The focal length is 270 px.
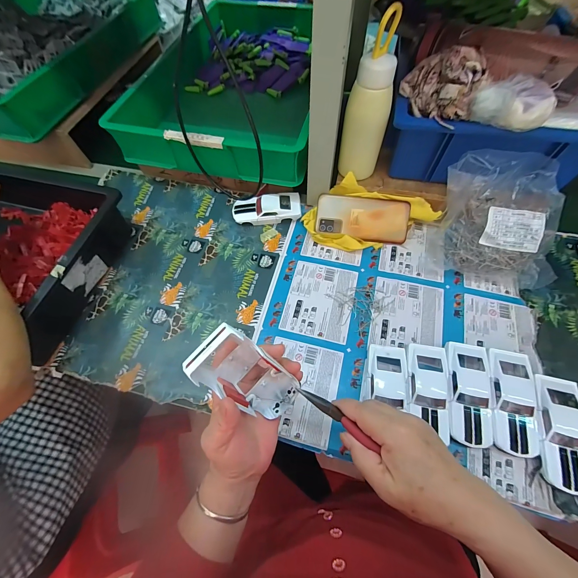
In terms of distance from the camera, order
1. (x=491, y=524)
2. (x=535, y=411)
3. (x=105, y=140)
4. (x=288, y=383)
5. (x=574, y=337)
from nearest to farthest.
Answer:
(x=491, y=524)
(x=288, y=383)
(x=535, y=411)
(x=574, y=337)
(x=105, y=140)

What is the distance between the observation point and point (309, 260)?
48.8 cm

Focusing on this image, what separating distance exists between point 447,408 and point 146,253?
21.52 inches

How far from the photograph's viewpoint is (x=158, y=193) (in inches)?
22.15

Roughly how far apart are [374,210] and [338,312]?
0.20 m

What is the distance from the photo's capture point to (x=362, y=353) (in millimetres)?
409

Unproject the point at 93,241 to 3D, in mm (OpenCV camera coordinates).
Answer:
(-315, -77, 435)

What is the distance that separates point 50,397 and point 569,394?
31.99 inches

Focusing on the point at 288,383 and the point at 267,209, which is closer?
the point at 288,383

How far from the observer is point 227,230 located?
52.6 centimetres

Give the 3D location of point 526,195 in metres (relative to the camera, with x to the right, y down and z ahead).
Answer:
(0.356, -0.141, 0.407)

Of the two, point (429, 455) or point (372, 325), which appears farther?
point (372, 325)

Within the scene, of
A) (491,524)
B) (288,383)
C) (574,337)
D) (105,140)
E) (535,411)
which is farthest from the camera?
(105,140)

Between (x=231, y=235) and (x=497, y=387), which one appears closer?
(x=497, y=387)

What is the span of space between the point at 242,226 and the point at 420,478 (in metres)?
0.46

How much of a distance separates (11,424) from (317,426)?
51.5 cm

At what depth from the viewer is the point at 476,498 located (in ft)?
0.69

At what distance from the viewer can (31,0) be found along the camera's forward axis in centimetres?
67.2

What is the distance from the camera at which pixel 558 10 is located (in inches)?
19.57

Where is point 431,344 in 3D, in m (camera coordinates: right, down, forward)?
(0.215, 0.083, 0.408)

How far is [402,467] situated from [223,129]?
2.069 feet

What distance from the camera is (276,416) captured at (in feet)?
0.96

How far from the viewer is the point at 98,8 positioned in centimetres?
65.2
